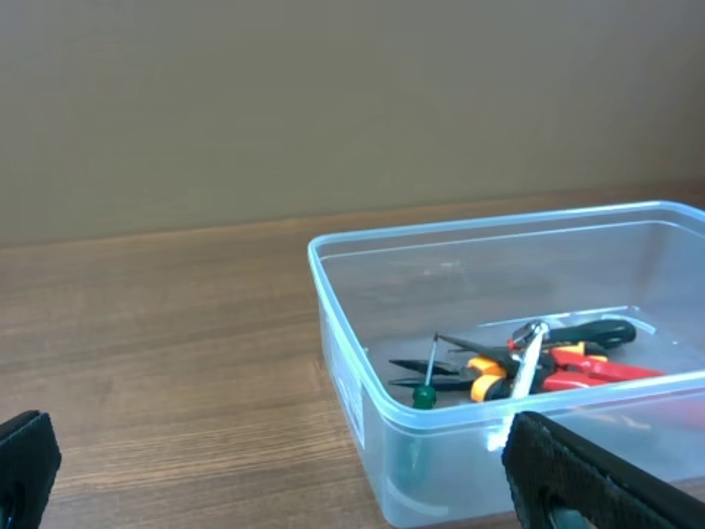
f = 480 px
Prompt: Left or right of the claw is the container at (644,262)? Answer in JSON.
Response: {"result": "right"}

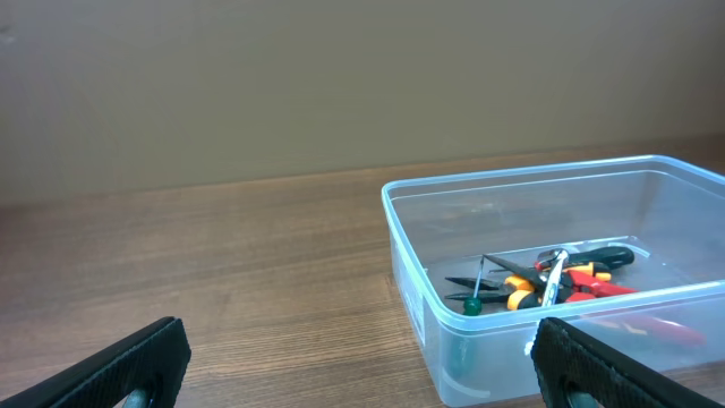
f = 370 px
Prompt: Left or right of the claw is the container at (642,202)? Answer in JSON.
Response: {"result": "right"}

